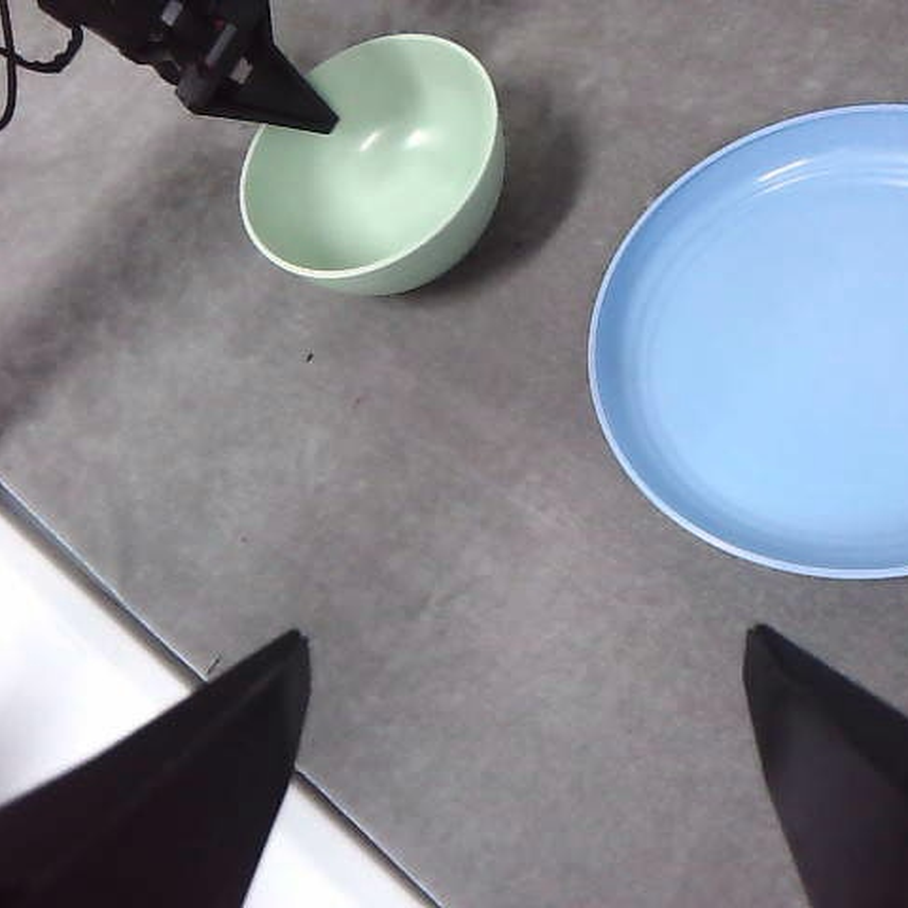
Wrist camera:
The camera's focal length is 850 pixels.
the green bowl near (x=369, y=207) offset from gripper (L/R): 0.084 m to the left
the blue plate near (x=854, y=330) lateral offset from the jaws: 0.134 m to the right
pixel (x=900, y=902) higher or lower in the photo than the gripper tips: lower
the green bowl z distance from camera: 0.462 m
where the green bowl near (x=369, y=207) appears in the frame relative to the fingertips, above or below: above
